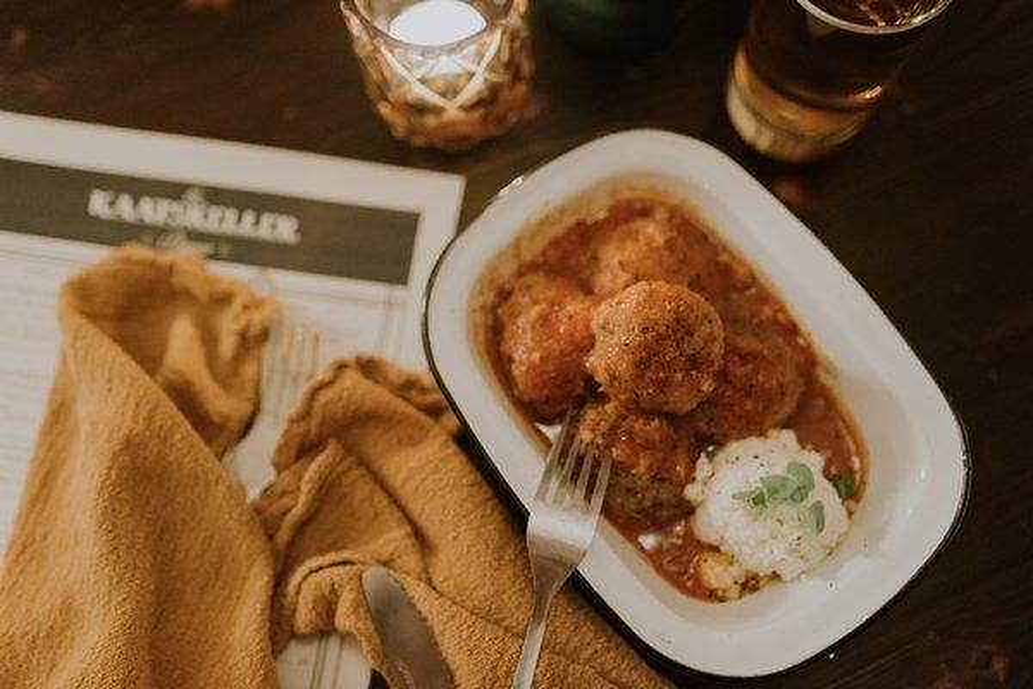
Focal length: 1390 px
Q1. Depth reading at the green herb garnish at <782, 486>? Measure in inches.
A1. 19.0

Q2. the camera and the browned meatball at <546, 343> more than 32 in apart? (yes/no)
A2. No

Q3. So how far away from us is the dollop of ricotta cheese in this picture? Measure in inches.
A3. 19.2

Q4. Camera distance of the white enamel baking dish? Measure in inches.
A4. 19.7

